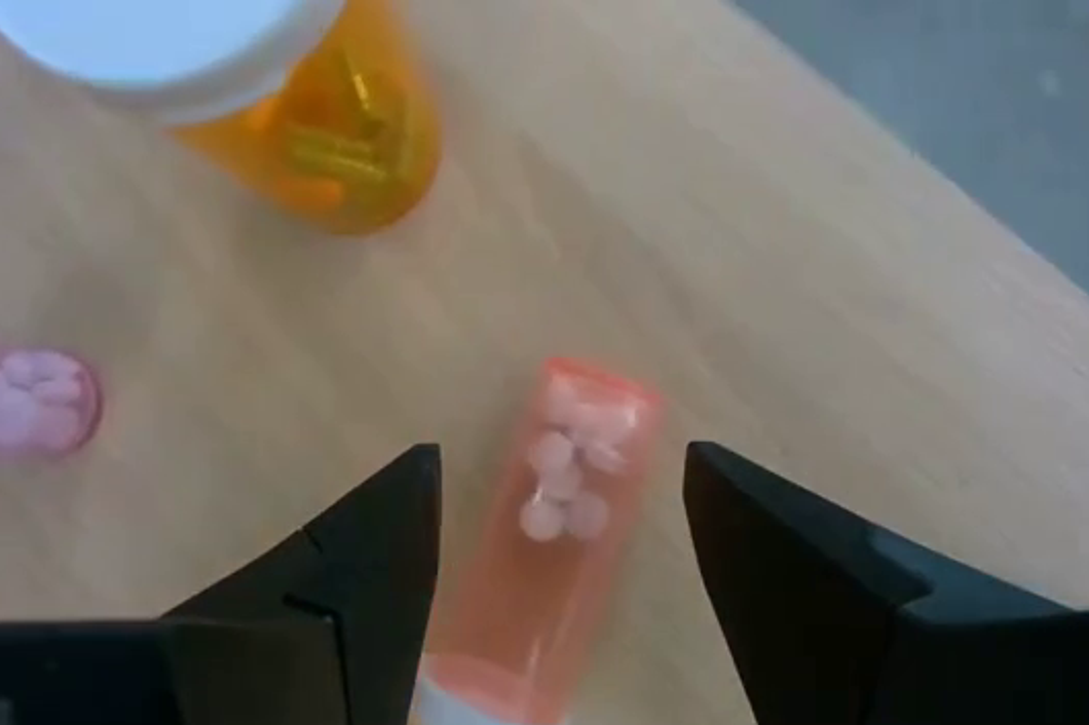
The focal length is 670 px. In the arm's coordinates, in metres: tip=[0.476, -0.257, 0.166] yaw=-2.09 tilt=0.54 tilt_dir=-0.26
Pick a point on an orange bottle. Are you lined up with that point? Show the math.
Orange bottle: at (531, 539)
Going straight down, the gripper lands at: (585, 477)
Error right in the image ≈ -0.011 m
Error up in the image ≈ -0.012 m
Image right, in the arm's axes = (cos(yaw), sin(yaw)) = (cos(-2.09), sin(-2.09)) = (-0.496, -0.868)
Image up, in the arm's axes = (-sin(yaw), cos(yaw)) = (0.868, -0.496)
Move = error right · image right + error up · image up = -0.011 · (-0.496, -0.868) + (-0.012) · (0.868, -0.496) = (-0.005, 0.015) m
Target = tip + move = (0.476, -0.257) + (-0.005, 0.015) = (0.471, -0.242) m
Length of the move = √((-0.005)² + 0.015²) = 0.016 m
Lined up (within 0.02 m)? 0.016 < 0.02, so yes
